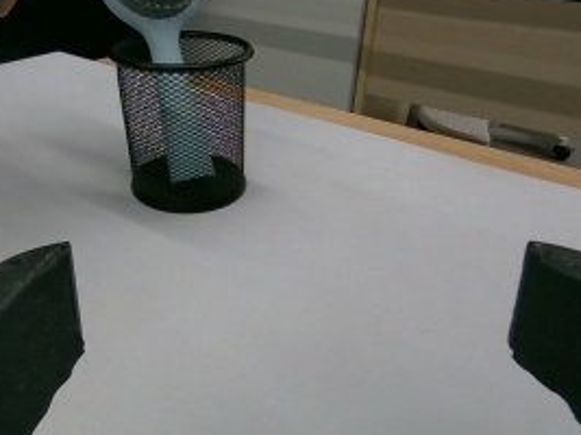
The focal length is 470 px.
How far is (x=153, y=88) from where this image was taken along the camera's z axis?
0.27m

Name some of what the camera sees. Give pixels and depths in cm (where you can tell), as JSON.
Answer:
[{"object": "mesh cup", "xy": [186, 122]}, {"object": "white table", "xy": [360, 253], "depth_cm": 29.2}, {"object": "hairbrush", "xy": [157, 11], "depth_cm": 30.5}]

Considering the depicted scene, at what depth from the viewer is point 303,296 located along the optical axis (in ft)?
0.83

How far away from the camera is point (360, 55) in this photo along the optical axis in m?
1.49

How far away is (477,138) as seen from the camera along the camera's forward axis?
6.083 ft

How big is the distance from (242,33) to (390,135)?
1309 mm

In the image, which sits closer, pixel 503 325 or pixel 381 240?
pixel 503 325

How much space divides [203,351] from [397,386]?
3.46 inches

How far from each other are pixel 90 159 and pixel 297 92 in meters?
1.34

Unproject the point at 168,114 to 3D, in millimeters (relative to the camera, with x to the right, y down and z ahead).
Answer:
(-73, -62, 281)

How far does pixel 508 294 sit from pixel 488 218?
0.275 ft

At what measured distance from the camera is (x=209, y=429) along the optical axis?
0.594ft

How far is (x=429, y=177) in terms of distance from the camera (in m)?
0.39

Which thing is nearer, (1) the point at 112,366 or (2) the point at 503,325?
(1) the point at 112,366

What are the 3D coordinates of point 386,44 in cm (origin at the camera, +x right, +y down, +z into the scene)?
(28.5, -51.9, 145.9)

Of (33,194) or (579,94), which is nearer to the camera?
(33,194)

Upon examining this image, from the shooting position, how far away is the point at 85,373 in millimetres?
198

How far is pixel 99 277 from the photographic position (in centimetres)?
25.2
